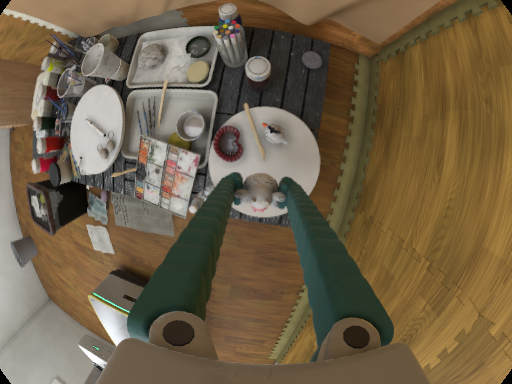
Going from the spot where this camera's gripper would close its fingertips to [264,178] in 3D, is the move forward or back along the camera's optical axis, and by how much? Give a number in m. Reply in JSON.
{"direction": "back", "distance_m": 0.027}

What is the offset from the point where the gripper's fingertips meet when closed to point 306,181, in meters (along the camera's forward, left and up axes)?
(0.137, -0.114, 0.022)

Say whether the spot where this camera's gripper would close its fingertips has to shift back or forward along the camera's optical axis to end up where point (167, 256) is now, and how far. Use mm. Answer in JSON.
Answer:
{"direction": "back", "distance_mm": 222}

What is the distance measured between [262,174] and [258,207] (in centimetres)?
5.3

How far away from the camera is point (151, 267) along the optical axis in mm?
771

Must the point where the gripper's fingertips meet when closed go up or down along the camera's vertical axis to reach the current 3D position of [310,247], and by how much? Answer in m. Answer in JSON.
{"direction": "down", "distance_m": 0.039}

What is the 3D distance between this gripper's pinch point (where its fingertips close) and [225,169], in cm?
16.4

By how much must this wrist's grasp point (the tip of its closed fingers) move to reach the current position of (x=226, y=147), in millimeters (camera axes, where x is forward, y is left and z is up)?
(117, 75, 99)

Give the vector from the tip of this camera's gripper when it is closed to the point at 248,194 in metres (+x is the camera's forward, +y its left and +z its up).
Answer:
(-0.040, 0.018, -0.007)

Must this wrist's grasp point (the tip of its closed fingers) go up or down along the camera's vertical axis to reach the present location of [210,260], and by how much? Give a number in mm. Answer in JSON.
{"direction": "down", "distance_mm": 40}

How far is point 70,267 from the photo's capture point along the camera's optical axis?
84.7 centimetres

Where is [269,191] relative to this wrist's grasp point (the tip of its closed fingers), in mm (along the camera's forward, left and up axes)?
(-42, -12, -3)

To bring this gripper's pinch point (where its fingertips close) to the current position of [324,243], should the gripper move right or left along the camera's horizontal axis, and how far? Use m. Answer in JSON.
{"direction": "right", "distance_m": 0.035}

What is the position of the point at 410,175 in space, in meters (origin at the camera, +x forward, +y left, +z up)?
(0.347, -0.376, 0.040)

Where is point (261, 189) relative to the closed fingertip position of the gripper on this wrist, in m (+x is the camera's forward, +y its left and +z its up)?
(-0.046, 0.000, 0.000)

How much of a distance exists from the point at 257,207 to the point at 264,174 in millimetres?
54

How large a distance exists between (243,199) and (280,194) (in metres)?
0.06

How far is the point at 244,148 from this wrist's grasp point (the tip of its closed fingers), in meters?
0.16

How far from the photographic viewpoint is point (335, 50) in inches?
20.54

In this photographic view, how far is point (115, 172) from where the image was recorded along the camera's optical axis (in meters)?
0.51
